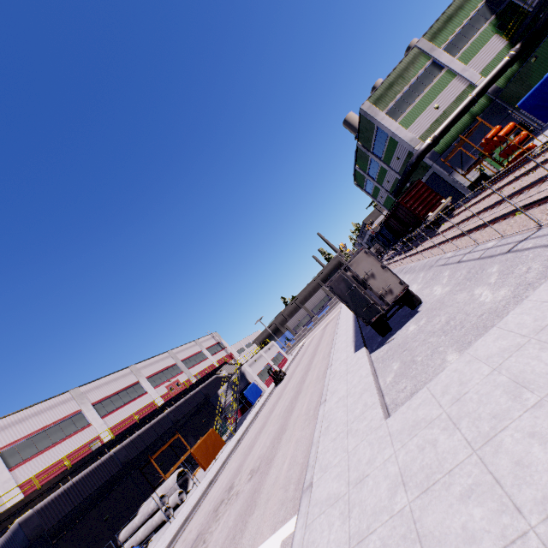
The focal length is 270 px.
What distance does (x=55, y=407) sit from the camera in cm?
2617

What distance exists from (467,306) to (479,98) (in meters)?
28.3

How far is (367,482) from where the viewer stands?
527 centimetres

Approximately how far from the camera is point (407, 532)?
3766 millimetres

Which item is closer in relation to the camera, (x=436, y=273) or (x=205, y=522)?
(x=205, y=522)

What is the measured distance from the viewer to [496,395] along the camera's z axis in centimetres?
443

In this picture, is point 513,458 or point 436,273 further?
point 436,273

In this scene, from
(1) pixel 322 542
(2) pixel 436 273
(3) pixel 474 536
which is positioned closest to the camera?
(3) pixel 474 536

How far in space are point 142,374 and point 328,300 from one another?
5444 cm

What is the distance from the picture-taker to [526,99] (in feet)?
51.9

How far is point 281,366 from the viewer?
1966 inches

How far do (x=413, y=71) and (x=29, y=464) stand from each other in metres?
50.5

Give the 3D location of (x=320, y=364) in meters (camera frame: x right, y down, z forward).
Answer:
(3.72, 7.20, 21.84)

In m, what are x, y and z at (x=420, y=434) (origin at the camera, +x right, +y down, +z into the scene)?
(2.75, 3.01, 5.13)

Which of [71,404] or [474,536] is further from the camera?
[71,404]

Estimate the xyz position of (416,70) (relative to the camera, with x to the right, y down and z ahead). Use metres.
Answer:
(15.06, -21.48, 28.94)

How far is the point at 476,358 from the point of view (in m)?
5.62

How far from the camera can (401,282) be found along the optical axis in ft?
41.9

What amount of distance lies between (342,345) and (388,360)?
7.88 meters

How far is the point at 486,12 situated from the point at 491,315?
3735 centimetres

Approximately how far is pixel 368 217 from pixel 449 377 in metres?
75.3

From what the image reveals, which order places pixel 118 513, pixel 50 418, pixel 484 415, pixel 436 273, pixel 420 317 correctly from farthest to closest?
pixel 50 418
pixel 118 513
pixel 436 273
pixel 420 317
pixel 484 415

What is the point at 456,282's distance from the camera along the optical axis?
11.8 meters
